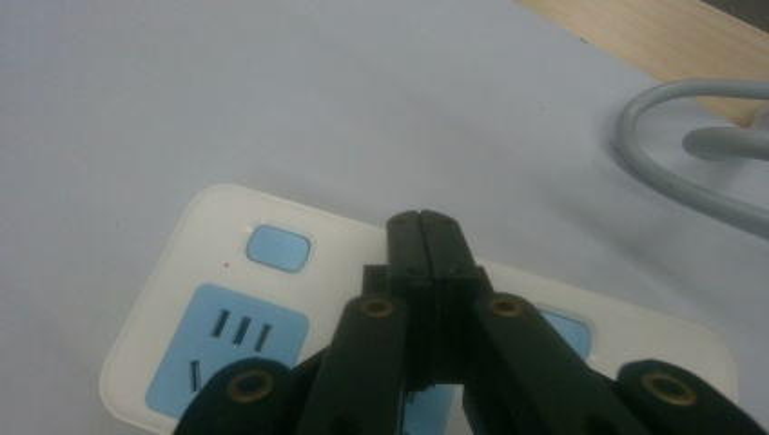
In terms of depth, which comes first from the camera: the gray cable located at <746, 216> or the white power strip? the white power strip
